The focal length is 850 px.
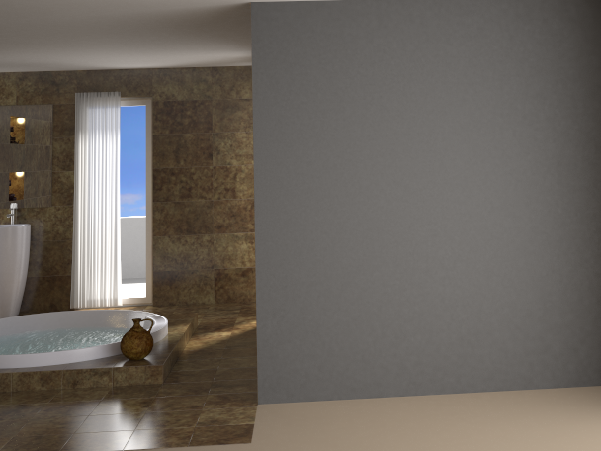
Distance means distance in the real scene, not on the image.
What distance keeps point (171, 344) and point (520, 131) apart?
3.12 meters

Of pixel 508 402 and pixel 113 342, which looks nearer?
pixel 508 402

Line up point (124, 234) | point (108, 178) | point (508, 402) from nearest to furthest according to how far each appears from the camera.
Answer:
point (508, 402)
point (108, 178)
point (124, 234)

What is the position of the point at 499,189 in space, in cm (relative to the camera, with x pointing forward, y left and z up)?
(551, -128, 23)

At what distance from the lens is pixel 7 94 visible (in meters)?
9.25

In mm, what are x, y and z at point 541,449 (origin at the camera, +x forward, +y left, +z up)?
(4543, -1211, -1096)

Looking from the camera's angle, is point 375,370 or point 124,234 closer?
point 375,370

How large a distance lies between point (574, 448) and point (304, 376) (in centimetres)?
173

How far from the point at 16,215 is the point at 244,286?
2.50 m

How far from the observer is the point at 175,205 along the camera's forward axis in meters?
9.34

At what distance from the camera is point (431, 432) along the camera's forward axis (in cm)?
489

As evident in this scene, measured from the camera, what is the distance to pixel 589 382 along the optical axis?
5.60m

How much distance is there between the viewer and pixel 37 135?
30.4 ft

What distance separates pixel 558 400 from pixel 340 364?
52.3 inches

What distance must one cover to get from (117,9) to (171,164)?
3.81 meters

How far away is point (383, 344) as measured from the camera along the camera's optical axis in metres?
5.59

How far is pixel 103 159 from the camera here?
30.4 feet

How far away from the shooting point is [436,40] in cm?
544

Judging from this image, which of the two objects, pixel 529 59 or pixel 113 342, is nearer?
pixel 529 59

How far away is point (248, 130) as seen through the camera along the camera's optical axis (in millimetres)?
9279

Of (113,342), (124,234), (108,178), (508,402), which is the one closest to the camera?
(508,402)

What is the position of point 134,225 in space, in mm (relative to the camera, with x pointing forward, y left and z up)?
(11943, 2221, 38)

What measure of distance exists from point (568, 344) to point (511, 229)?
793 mm
